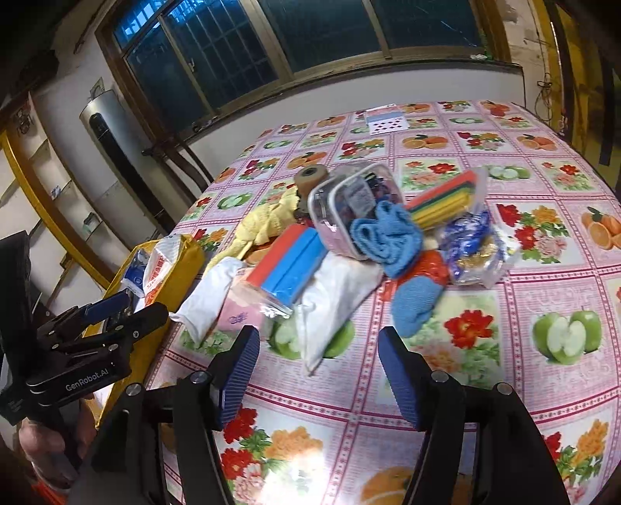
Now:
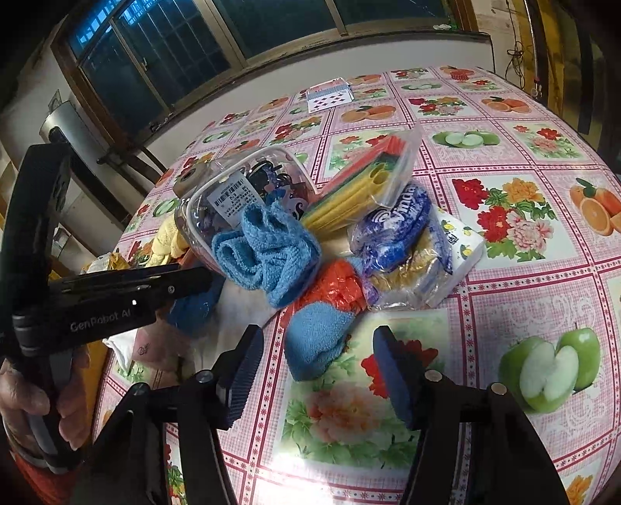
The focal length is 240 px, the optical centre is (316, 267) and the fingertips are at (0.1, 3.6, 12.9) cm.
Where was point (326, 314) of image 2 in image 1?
[427, 285]
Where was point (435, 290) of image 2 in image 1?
[494, 273]
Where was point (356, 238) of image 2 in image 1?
[444, 236]
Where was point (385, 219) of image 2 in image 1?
[467, 224]
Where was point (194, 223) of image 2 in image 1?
[335, 208]
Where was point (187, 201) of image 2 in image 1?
[322, 191]
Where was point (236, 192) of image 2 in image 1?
[360, 192]
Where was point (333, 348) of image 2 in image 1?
[427, 311]
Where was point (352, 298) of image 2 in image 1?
[444, 274]
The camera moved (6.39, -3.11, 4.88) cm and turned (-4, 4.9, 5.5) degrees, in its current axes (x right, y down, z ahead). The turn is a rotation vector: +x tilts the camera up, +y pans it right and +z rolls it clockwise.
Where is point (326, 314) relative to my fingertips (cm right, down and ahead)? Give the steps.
Match in image 1: (427, 285)
Lens distortion: too large to triangulate
Depth ~ 12.3 cm
Right of the camera = (x - centre x) * depth / focal length = (326 - 316) * 12.3 / 240 = 0.5 cm
Down from the camera = (y - centre y) * depth / focal length = (314 - 267) * 12.3 / 240 = 2.4 cm
From the fingertips = (right, down, depth) - fingertips = (0.5, 2.4, 12.3) - (0.1, 3.6, 12.9) = (0.4, -1.2, -0.6) cm
Would the fingertips close on that exact spot? maybe
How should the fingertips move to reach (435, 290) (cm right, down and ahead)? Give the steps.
Match in image 1: (494, 273)
Lens distortion: too large to triangulate
Depth ~ 11.0 cm
Right of the camera ~ 6.0 cm
Down from the camera ~ 1.1 cm
From the fingertips = (right, down, depth) - fingertips = (6.0, 1.1, 11.0) - (0.1, 3.6, 12.9) = (5.9, -2.5, -1.9) cm
Would the fingertips close on that exact spot? no
